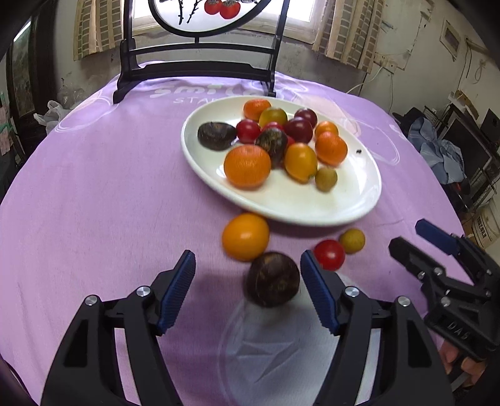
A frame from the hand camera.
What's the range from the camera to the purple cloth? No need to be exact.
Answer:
162 mm
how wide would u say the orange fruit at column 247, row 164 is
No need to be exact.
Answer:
44 mm
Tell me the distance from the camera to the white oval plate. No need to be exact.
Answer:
189 mm
